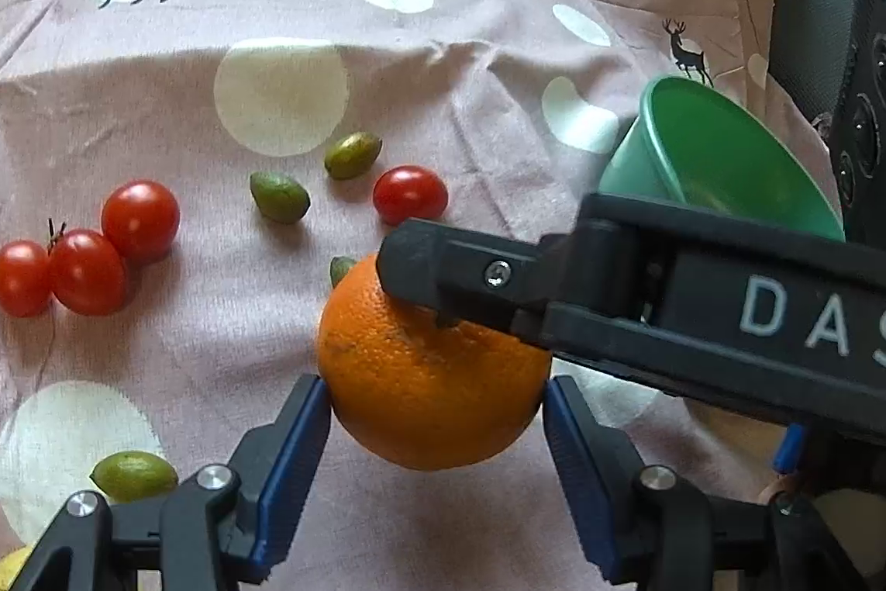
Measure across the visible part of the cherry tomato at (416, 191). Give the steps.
True size: about 3.1 cm
Edges: (373, 199), (446, 187)
Size in pixels = sqrt((446 - 373)^2 + (199 - 187)^2) = 74 px
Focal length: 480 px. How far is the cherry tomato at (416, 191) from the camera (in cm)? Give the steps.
Depth = focal length * true size / size in pixels = 480 * 3.1 / 74 = 20.1 cm
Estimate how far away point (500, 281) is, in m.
0.083
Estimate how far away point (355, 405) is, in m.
0.107
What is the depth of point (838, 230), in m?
0.235
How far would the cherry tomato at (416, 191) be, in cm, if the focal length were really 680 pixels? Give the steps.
Depth = focal length * true size / size in pixels = 680 * 3.1 / 74 = 28.5 cm
